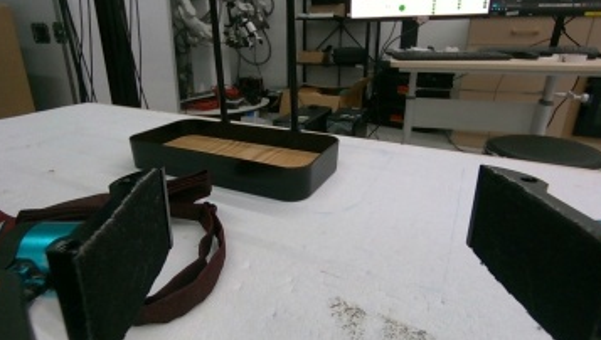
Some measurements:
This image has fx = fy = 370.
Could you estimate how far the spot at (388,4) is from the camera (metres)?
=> 1.632 m
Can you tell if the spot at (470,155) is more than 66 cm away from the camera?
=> No
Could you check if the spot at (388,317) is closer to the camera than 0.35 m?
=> Yes
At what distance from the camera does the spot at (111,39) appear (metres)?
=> 1.269 m
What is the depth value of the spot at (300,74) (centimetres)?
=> 329.4 cm
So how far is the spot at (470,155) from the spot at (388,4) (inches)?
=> 56.5 in
